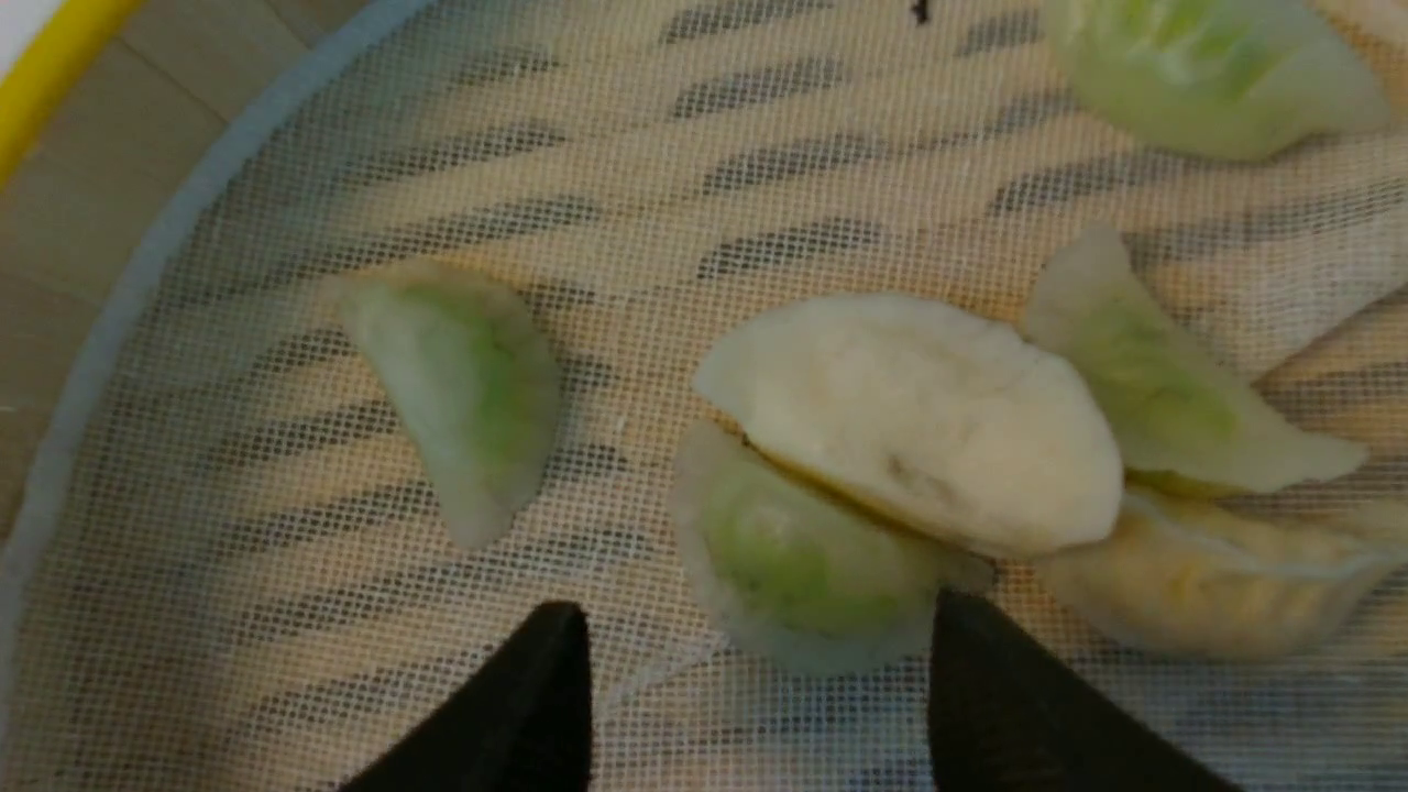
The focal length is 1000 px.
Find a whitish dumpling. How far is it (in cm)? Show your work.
Position in the image: (924, 422)
Opposite edges: (750, 320), (1118, 509)
Apparent span = sqrt((1118 - 750)**2 + (509 - 320)**2) = 414 px
True span ~ 5.5 cm
Distance from the camera = focal length * true span / apparent span = 1000 * 5.5 / 414 = 13.3 cm
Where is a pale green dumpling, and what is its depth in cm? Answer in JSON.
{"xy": [792, 561], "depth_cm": 13.4}
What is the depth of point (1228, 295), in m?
0.141
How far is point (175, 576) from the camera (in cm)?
15.1
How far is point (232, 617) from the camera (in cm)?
15.1
